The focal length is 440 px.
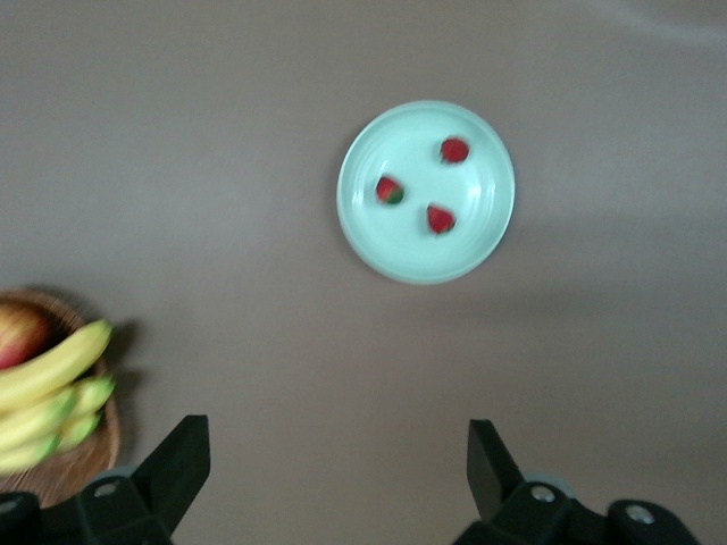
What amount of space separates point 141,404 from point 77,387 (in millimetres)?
87

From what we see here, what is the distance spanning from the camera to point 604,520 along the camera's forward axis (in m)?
0.10

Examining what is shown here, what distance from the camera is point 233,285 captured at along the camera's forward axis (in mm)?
533

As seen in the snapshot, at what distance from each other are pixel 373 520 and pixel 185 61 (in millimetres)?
610

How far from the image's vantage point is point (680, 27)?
1.628ft

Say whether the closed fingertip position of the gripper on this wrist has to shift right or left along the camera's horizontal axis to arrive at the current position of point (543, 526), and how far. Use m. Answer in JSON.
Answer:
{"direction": "right", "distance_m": 0.048}

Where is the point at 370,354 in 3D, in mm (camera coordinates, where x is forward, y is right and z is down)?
(544, 5, 96)

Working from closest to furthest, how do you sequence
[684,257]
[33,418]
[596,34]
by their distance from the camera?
1. [33,418]
2. [596,34]
3. [684,257]

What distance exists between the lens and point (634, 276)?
0.53 m

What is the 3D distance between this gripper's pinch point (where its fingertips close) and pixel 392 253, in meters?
0.37

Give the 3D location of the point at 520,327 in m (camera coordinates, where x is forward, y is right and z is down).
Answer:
(0.540, 0.189, 0.062)

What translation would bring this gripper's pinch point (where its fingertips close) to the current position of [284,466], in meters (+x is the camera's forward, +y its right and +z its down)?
(0.400, -0.096, 0.181)

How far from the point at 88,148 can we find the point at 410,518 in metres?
0.61

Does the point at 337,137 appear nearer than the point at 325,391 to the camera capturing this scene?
Yes

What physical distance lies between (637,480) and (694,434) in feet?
0.30

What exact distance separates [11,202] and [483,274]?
1.866 feet

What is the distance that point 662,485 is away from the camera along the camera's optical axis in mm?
567

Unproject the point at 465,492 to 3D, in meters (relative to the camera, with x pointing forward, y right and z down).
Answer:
(0.568, 0.127, 0.279)

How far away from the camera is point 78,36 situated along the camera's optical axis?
0.49 meters

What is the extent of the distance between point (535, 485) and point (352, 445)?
0.48 metres

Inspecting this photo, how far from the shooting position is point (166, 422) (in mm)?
556

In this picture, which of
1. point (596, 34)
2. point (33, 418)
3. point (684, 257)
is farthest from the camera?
point (684, 257)

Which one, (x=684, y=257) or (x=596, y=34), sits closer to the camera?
(x=596, y=34)

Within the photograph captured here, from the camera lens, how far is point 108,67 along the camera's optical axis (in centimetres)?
49.9

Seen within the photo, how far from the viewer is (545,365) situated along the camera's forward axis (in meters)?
0.55

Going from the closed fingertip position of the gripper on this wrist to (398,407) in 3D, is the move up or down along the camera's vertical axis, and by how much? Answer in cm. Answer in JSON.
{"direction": "down", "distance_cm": 10.1}
